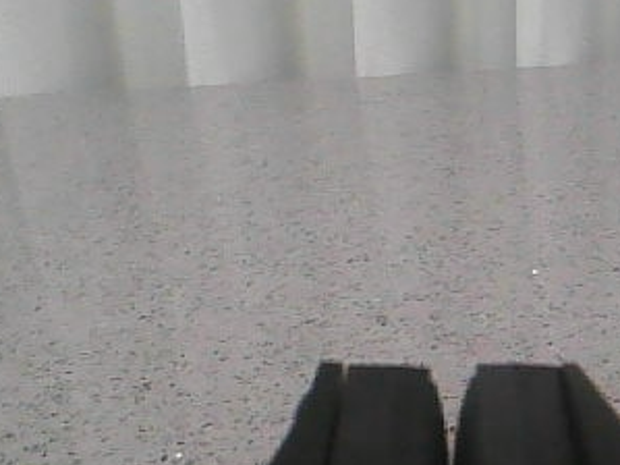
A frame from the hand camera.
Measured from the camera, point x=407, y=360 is 35.3 cm away.
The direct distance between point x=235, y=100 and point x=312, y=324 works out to 39.7 cm.
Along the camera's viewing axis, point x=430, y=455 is 9.7 cm out.
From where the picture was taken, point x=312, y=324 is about 39.0 cm away.
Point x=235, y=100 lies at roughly 76.0 cm from the camera.
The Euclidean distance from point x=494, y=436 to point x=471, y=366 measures 24.6 cm.
